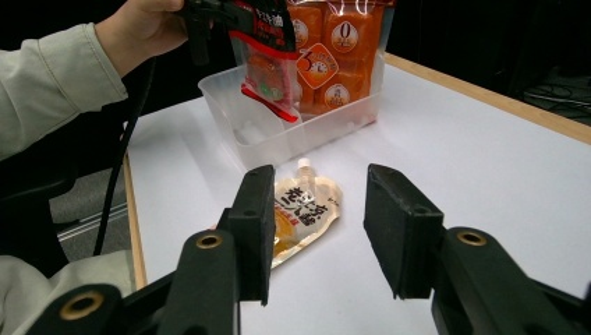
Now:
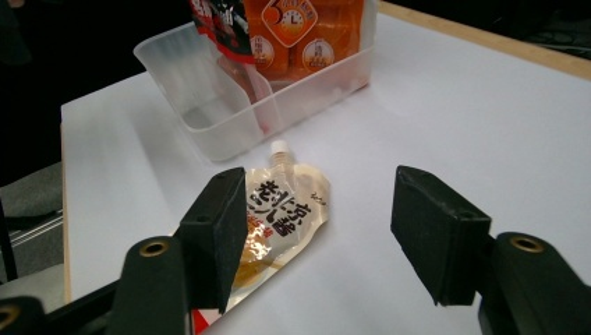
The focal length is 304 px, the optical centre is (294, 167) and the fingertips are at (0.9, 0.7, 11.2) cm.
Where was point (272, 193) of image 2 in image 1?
[298, 196]
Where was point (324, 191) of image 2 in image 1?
[337, 197]
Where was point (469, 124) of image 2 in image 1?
[452, 156]
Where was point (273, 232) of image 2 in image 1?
[299, 222]
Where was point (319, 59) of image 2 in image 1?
[338, 99]
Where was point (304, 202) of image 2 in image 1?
[323, 203]
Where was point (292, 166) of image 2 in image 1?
[313, 178]
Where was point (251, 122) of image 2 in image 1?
[283, 143]
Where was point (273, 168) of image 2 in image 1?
[299, 178]
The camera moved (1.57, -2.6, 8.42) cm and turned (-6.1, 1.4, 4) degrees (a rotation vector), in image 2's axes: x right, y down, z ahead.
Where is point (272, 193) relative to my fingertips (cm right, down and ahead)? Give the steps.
Match in image 1: (298, 196)
Lens distortion: small
Corrected for the turn = (298, 196) rotated by (6.1, -1.4, -4) degrees = (291, 163)
Parallax in y = 163 - 193 = -30 px
Pixels from centre = 163 - 167 = -4 px
Depth = (focal length * move down - pixels from centre * move ahead) / parallax = (304 * (-2.6) - (-4) * 8.42) / (-30) = (-790.4 - (-33.68)) / (-30) = -756.72 / (-30) = 25.2 cm
Right of the camera = (x - centre x) * depth / focal length = (272 - 294) * 25.2 / 304 = -1.8 cm
Down from the camera = (y - centre y) * depth / focal length = (193 - 167) * 25.2 / 304 = 2.2 cm
Offset = (right, down, depth) - fingertips = (-1.8, 2.2, 25.2) - (0.9, 0.7, 11.2) = (-2.7, 1.5, 14.0) cm
Between the fingers? no
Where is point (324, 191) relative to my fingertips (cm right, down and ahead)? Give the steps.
Match in image 1: (337, 197)
Lens distortion: small
Corrected for the turn = (337, 197) rotated by (6.1, -1.4, -4) degrees = (330, 162)
Parallax in y = 162 - 191 = -29 px
Pixels from centre = 162 - 167 = -5 px
Depth = (focal length * move down - pixels from centre * move ahead) / parallax = (304 * (-2.6) - (-5) * 8.42) / (-29) = (-790.4 - (-42.1)) / (-29) = -748.3 / (-29) = 25.8 cm
Right of the camera = (x - centre x) * depth / focal length = (324 - 294) * 25.8 / 304 = 2.5 cm
Down from the camera = (y - centre y) * depth / focal length = (191 - 167) * 25.8 / 304 = 2.0 cm
Offset = (right, down, depth) - fingertips = (2.5, 2.0, 25.8) - (0.9, 0.7, 11.2) = (1.6, 1.3, 14.6) cm
Between the fingers? no
